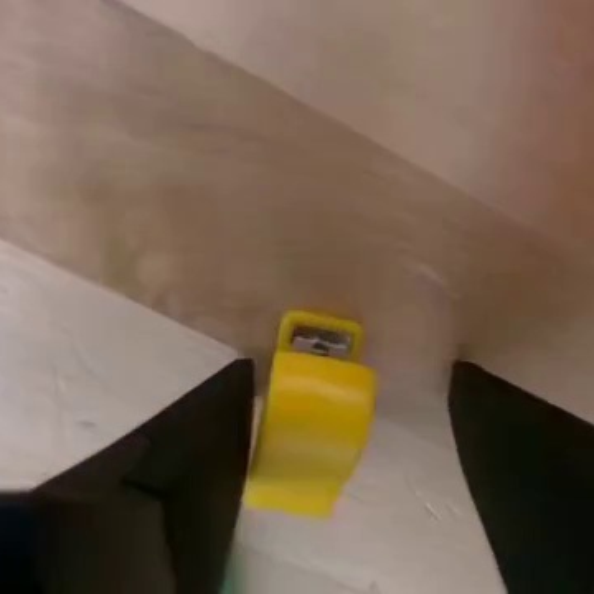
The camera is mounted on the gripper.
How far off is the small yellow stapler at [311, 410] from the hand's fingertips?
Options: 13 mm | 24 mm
24 mm
